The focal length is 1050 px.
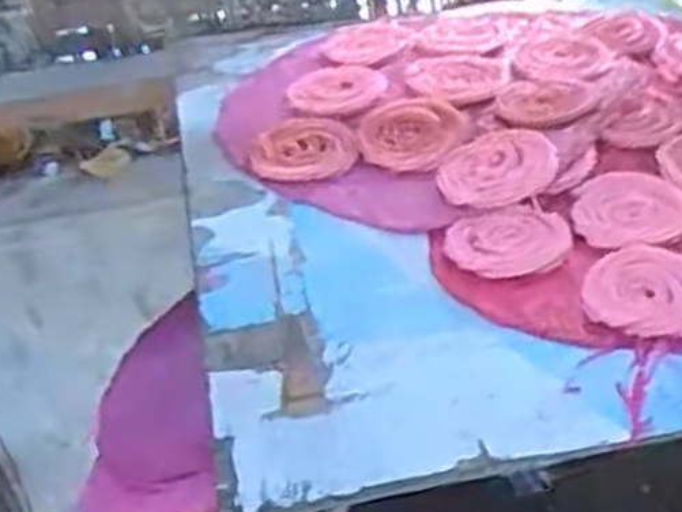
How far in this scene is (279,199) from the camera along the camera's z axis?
0.777m

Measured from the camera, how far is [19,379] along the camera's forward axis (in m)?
1.332

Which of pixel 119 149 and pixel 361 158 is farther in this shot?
pixel 119 149

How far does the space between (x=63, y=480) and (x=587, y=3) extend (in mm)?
913

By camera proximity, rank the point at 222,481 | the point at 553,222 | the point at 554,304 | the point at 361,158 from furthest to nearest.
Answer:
the point at 361,158 → the point at 553,222 → the point at 554,304 → the point at 222,481

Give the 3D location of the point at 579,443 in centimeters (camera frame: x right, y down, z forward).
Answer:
(12.5, 9.8, 55.0)

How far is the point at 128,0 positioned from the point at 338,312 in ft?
2.305

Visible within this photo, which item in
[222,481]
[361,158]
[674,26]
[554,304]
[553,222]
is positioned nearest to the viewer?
[222,481]

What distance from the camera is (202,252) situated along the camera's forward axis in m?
0.730

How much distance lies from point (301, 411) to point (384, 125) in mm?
299

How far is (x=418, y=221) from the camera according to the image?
2.419ft

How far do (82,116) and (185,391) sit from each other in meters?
0.437

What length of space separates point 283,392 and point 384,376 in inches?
2.37

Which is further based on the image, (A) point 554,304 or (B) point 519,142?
(B) point 519,142

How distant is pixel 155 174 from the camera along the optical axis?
1229 mm

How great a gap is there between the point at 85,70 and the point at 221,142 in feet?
1.448

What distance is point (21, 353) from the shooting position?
1.308 metres

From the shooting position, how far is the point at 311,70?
0.924 metres

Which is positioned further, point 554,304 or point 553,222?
point 553,222

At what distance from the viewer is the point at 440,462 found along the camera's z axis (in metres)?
0.555

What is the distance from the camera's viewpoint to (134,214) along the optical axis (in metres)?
1.181

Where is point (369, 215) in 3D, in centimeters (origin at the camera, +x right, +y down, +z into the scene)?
(2.0, -2.9, 74.7)

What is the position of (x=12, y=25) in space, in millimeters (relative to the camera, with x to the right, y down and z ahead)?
(-377, -265, 1222)
